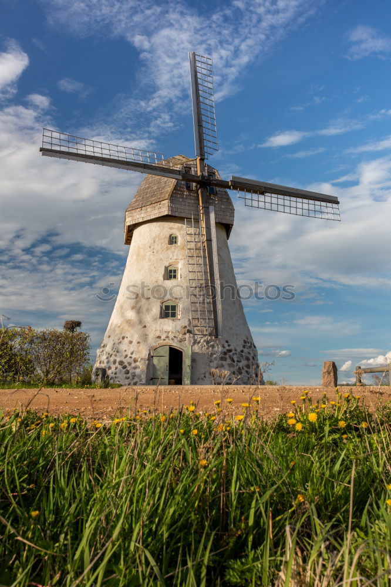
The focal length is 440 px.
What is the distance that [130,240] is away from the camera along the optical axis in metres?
20.9

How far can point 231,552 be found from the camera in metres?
2.42

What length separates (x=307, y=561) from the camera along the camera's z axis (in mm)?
2219

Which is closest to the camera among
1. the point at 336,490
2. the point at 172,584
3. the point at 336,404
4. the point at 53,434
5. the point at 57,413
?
the point at 172,584

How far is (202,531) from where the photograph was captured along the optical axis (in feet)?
8.20

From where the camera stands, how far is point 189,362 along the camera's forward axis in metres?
16.1

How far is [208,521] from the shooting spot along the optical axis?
2.33 m

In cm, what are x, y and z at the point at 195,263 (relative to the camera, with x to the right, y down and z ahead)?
(1, -119, 1758)

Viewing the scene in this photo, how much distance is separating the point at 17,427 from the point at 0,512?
3.93ft

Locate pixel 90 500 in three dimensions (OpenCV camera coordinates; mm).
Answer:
(-643, 1262, 2680)

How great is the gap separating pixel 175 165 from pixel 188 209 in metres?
2.28

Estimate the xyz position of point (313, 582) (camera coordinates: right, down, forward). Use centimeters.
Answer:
(54, 133, 202)

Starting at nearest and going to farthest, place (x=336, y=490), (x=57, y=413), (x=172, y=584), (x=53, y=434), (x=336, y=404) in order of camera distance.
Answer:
(x=172, y=584) < (x=336, y=490) < (x=53, y=434) < (x=336, y=404) < (x=57, y=413)

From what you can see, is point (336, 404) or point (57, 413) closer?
point (336, 404)

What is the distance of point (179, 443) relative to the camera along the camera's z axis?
3182 millimetres

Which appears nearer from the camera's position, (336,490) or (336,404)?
(336,490)

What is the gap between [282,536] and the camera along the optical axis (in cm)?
249

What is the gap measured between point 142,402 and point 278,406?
2.76m

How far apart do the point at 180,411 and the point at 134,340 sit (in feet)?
44.4

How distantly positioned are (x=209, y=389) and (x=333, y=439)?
6.54 metres

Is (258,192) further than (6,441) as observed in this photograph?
Yes

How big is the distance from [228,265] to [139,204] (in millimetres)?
4735

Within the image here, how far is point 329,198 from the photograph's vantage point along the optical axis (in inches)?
794
